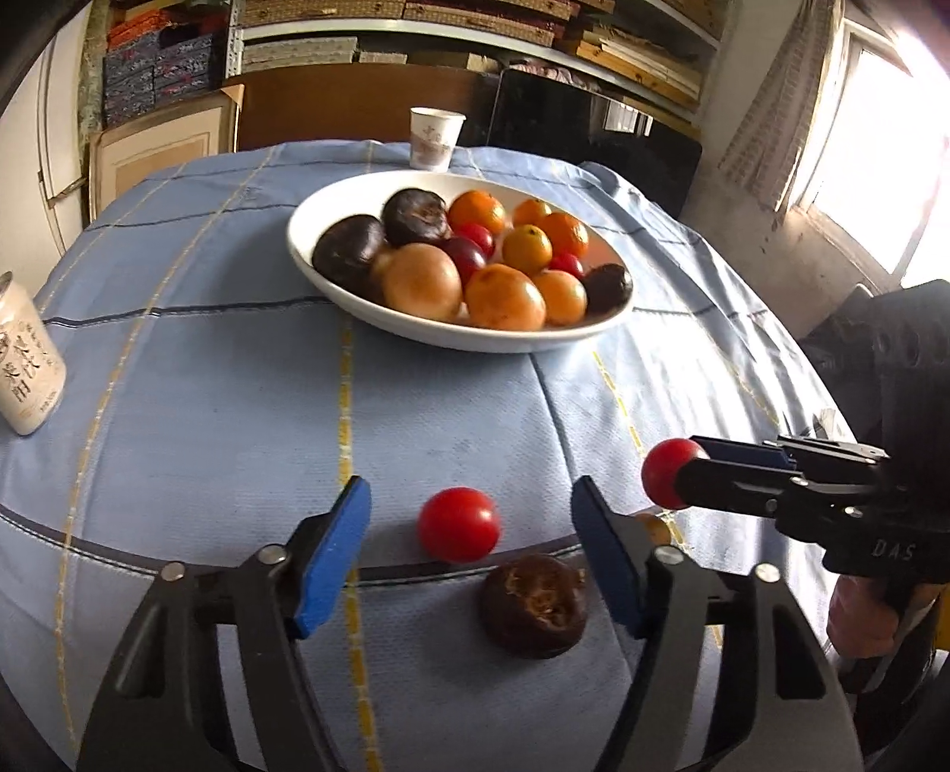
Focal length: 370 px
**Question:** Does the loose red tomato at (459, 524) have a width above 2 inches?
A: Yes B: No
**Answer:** B

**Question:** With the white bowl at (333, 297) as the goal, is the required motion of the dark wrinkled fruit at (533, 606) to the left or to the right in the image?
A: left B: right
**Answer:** A

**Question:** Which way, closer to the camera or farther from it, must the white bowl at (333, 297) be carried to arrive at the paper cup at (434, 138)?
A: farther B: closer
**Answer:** A

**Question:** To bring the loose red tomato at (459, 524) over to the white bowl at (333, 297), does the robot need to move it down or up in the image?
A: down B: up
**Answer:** B

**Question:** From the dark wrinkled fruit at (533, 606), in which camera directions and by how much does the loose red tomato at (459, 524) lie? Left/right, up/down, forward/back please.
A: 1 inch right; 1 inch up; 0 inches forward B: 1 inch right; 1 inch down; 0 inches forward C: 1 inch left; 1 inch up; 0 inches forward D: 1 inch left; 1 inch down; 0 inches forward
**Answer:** C

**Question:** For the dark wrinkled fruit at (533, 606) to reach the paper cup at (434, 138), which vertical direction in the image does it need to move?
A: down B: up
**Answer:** B

